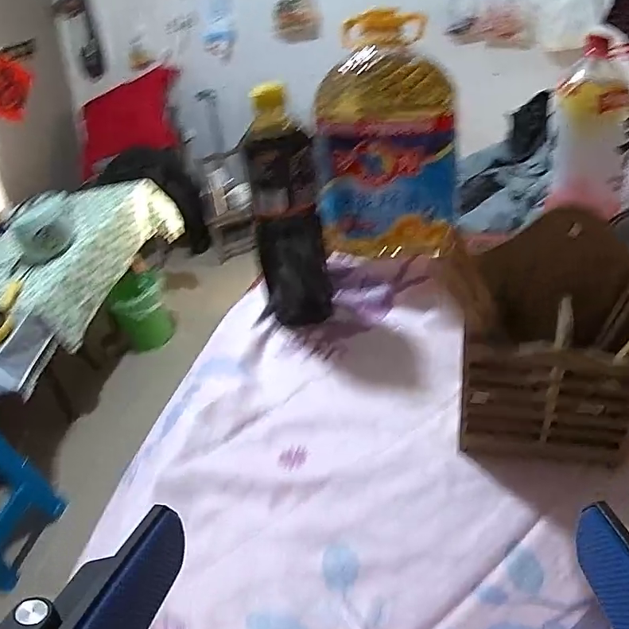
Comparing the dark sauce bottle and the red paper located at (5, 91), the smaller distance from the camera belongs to the dark sauce bottle.
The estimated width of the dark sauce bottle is 0.064 m.
